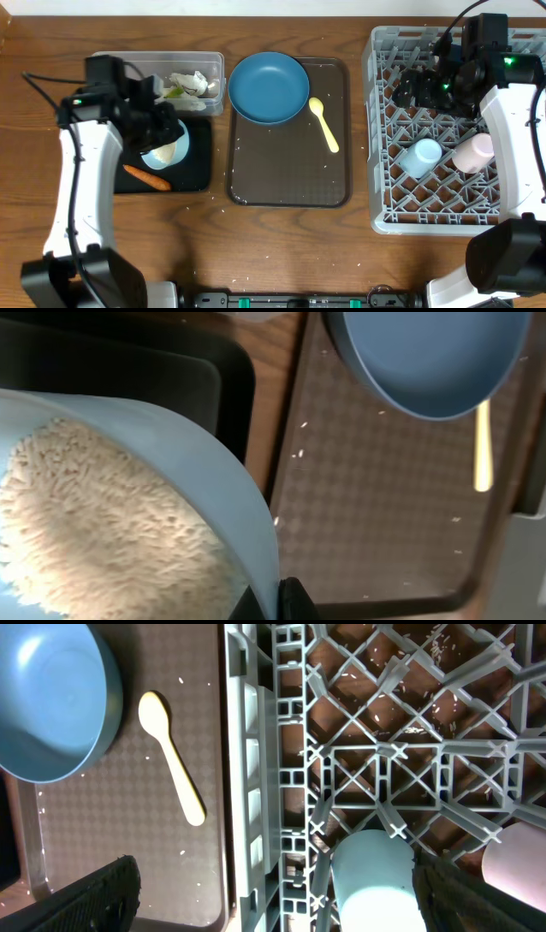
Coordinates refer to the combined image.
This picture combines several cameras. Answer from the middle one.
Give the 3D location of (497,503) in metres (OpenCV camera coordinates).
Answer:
(0.266, 0.044, 0.401)

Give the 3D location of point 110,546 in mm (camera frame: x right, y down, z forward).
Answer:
(-60, 30, 124)

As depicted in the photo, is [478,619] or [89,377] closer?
[89,377]

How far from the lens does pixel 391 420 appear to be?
31.9 centimetres

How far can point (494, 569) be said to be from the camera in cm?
42.9

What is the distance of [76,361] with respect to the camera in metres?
0.208

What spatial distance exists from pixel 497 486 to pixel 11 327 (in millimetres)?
471

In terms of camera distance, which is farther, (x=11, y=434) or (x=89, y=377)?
(x=89, y=377)

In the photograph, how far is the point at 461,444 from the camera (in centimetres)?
36.4

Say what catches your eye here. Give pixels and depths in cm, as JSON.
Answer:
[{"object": "bowl", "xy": [165, 431], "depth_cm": 9.0}]

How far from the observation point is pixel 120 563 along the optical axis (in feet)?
0.410

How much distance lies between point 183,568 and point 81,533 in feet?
0.128

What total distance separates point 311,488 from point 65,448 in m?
0.210

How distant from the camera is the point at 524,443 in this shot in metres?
0.404

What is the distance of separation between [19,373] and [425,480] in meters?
0.347

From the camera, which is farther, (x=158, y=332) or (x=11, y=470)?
(x=158, y=332)

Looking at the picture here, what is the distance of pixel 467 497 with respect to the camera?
1.257ft

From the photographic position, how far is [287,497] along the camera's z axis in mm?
286
